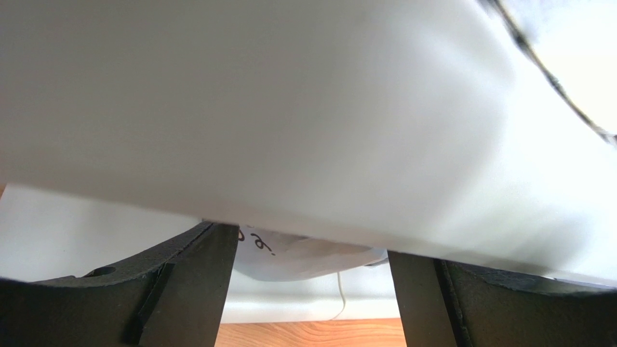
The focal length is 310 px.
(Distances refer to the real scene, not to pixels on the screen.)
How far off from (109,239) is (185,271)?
0.127 m

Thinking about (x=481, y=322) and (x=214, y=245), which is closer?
(x=481, y=322)

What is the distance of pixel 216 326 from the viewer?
0.379 feet

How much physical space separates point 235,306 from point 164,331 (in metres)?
0.148

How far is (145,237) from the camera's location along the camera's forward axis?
0.192m

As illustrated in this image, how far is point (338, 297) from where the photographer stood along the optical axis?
0.266 meters

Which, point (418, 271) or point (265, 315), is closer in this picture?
point (418, 271)

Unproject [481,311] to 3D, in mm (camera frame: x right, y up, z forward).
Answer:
(37, -30, 68)

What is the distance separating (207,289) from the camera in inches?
4.02

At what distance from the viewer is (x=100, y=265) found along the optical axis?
0.172m

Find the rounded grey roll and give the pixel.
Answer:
(289, 257)

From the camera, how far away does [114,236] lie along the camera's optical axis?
0.182 metres

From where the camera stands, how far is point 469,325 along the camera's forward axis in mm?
72

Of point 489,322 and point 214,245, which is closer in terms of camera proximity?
point 489,322

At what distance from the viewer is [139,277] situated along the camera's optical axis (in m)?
0.067

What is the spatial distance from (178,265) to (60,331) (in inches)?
1.33

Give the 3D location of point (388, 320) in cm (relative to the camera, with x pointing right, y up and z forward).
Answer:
(8.0, -15.4, 33.2)

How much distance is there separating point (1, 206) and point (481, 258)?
0.709ft
